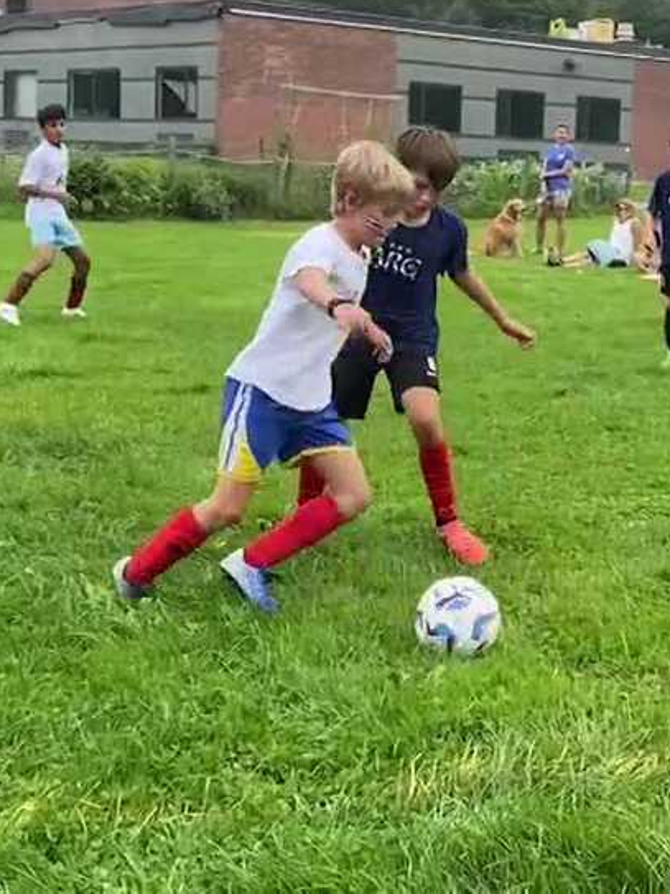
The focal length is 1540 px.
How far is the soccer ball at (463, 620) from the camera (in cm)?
476.6
